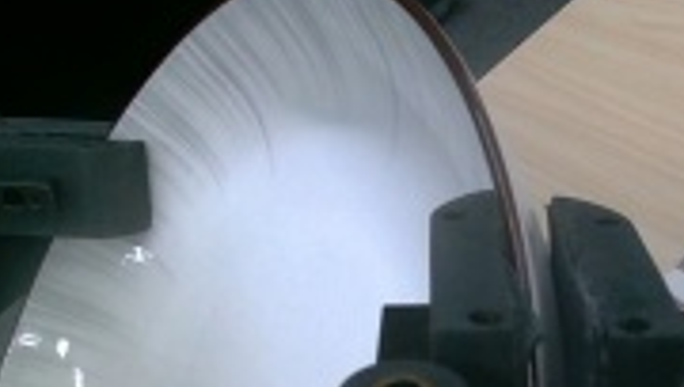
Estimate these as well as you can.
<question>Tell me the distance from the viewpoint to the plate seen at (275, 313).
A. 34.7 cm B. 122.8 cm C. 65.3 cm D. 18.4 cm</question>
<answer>D</answer>
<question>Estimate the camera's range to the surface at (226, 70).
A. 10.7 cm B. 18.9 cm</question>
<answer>B</answer>
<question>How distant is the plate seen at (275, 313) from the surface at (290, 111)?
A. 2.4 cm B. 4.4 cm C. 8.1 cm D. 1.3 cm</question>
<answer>B</answer>
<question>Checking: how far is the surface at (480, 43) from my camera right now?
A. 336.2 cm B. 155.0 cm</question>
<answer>B</answer>
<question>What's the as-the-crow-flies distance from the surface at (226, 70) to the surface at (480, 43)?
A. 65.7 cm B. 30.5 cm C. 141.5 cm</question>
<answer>C</answer>
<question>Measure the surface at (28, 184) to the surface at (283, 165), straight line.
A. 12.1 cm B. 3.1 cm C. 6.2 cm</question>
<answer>C</answer>
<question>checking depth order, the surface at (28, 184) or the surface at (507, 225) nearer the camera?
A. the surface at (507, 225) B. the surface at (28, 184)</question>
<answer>A</answer>
